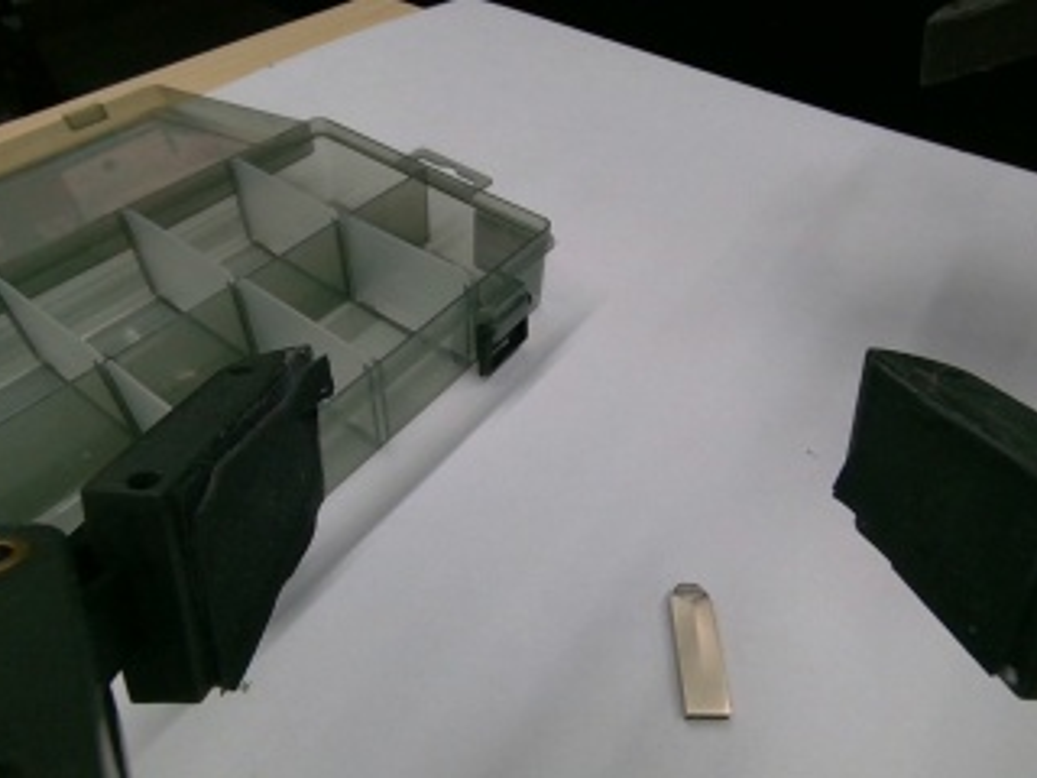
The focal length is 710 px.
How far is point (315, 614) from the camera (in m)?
0.202
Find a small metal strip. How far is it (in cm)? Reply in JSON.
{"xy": [691, 604], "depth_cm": 20.7}
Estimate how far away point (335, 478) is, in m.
0.227
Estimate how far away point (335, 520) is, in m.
0.223
